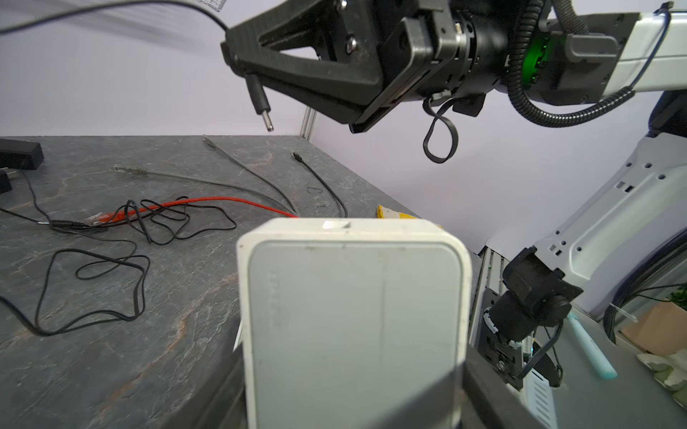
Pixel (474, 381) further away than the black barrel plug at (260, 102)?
no

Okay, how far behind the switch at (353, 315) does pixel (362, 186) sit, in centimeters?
65.4 centimetres

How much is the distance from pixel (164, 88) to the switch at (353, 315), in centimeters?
66.4 centimetres

